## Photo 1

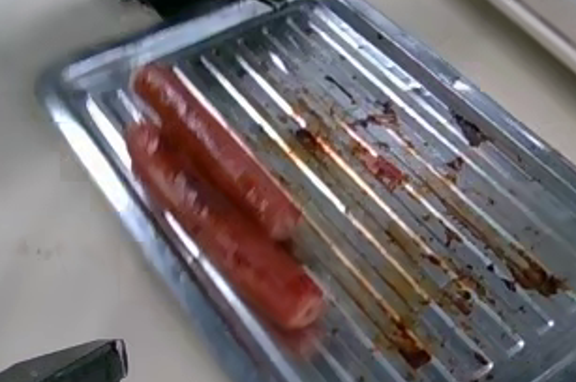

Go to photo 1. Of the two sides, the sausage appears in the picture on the left.
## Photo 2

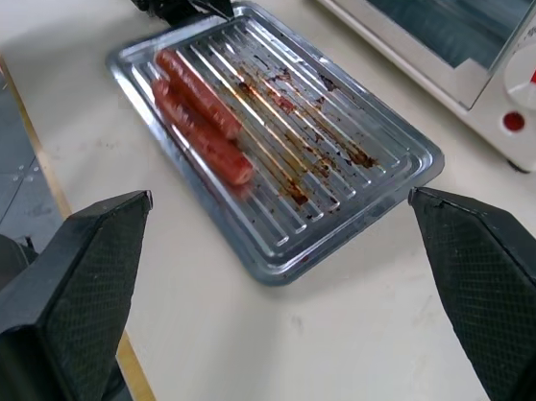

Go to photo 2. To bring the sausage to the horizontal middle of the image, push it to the right.
